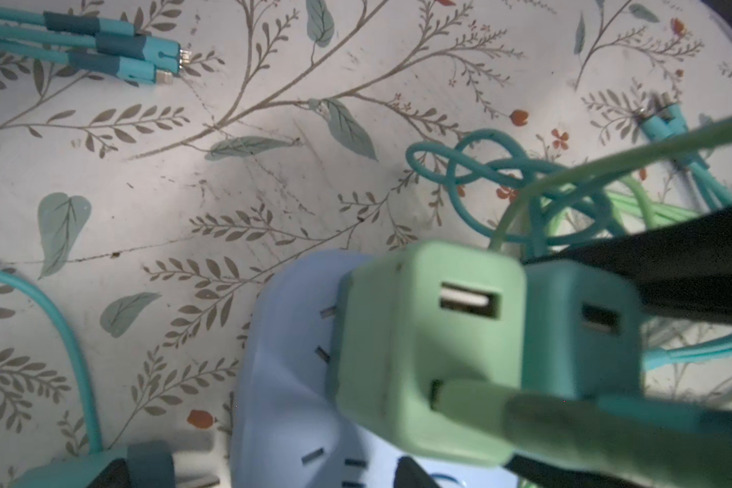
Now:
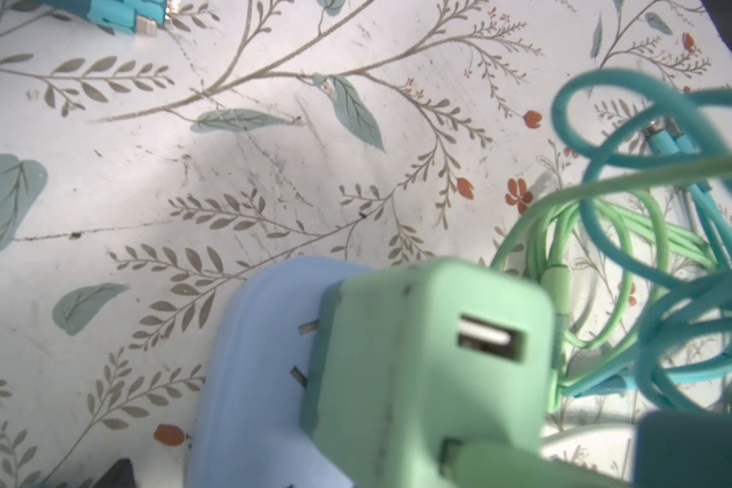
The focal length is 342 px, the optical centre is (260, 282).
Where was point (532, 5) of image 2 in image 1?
[512, 13]
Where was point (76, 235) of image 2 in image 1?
[115, 255]
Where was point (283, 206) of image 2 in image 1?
[288, 217]
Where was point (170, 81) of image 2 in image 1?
[186, 120]
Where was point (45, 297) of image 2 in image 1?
[93, 307]
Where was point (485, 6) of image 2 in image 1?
[465, 20]
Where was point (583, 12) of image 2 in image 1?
[564, 12]
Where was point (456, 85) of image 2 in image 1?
[441, 95]
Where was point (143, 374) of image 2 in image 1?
[176, 367]
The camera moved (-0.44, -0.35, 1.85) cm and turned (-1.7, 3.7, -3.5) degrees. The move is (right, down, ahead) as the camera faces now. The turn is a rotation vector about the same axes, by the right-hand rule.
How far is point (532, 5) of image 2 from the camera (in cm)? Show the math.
In image 1: (512, 13)
Lens distortion: small, but non-square pixels can throw off triangulation
Depth by eye ≈ 17.6 cm
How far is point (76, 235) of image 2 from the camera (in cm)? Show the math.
In image 1: (115, 255)
Lens distortion: small
Without the rotation = (115, 255) rotated by (1.7, -3.7, 3.5) degrees = (90, 234)
Shift in x = 90 − 76 = 14 px
Pixels from centre = 90 − 260 = -170 px
Depth = (focal length × move right − pixels from centre × move ahead) ÷ shift = (342 × (-0.44) − (-170) × 1.85) ÷ 14 = (-150.48 − (-314.5)) ÷ 14 = 164.02 ÷ 14 = 11.7 cm
